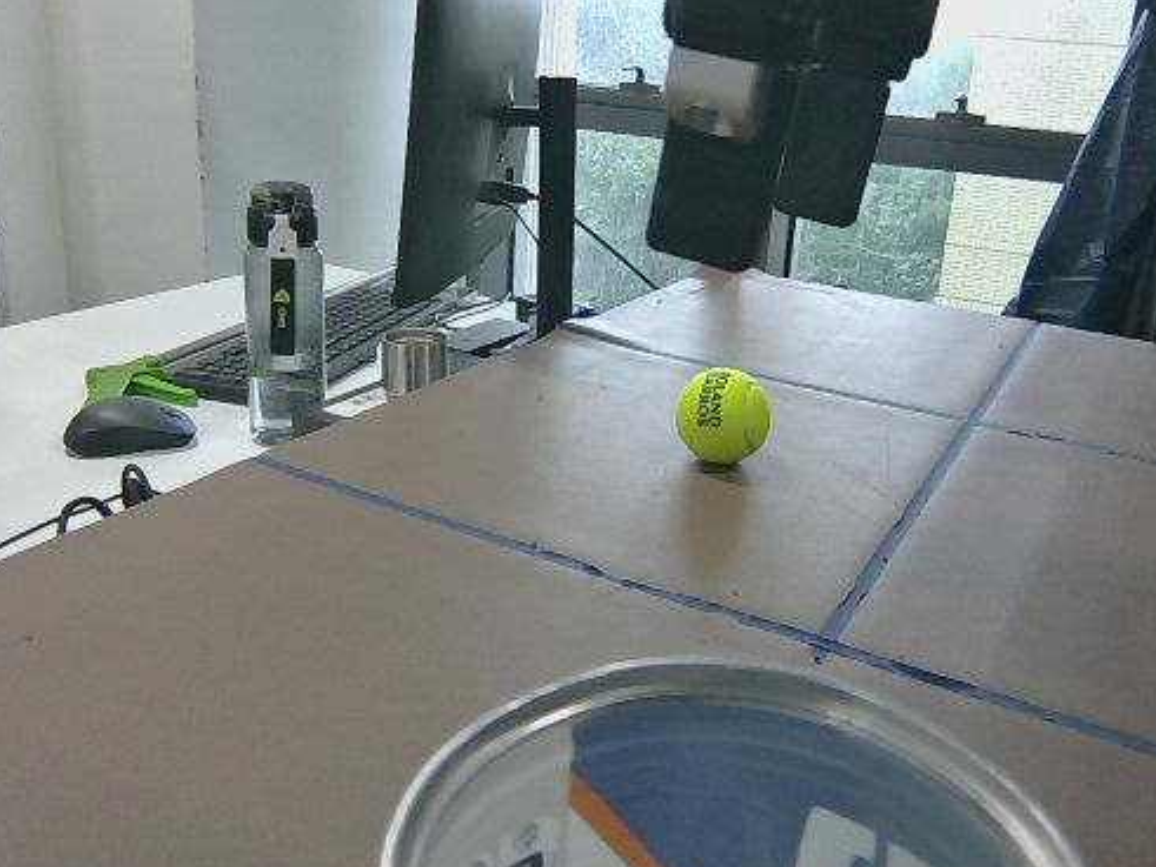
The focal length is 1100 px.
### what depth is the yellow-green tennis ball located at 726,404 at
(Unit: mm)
It's roughly 770 millimetres from the lens.

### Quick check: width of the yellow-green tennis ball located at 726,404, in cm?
It measures about 6.5 centimetres.

